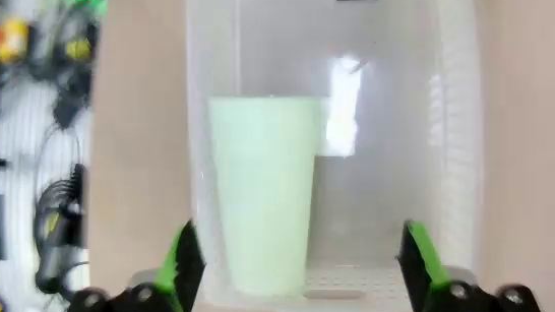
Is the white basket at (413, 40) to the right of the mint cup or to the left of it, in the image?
Right.
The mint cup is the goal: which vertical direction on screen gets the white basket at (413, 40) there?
Down.
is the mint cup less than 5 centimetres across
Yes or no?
No.
